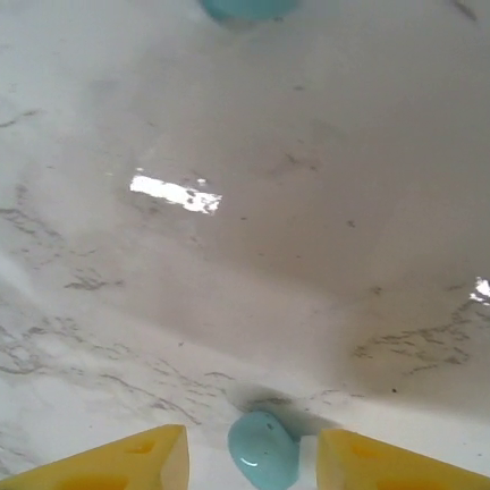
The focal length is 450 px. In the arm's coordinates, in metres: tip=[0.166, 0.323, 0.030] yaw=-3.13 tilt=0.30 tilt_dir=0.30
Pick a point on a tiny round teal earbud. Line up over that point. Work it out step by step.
Tiny round teal earbud: pixel (264, 450)
Spot straight below the gripper: (277, 383)
Gap right in the picture ~ 0.001 m
Gap up in the picture ~ -0.011 m
Picture right, in the arm's axes = (cos(yaw), sin(yaw)) = (cos(-3.13), sin(-3.13)) = (-1.000, -0.012)
Picture up, in the arm's axes = (-sin(yaw), cos(yaw)) = (0.012, -1.000)
Move = gap right * picture right + gap up * picture up = 0.001 * (-1.000, -0.012) + (-0.011) * (0.012, -1.000) = (-0.001, 0.011) m
Target = tip + move = (0.166, 0.323) + (-0.001, 0.011) = (0.165, 0.334) m
Length of the move = sqrt((-0.001)**2 + 0.011**2) = 0.011 m
Lined up before the move (within 0.02 m)? 0.011 < 0.02, so yes
